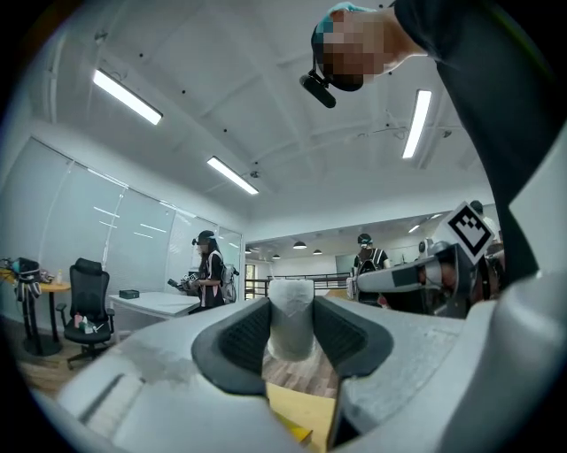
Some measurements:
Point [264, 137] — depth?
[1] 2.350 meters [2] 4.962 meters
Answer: 1
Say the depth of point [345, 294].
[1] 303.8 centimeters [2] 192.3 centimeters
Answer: 2
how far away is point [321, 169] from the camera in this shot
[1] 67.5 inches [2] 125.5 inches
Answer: 2
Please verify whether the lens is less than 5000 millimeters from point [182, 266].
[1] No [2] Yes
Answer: 2
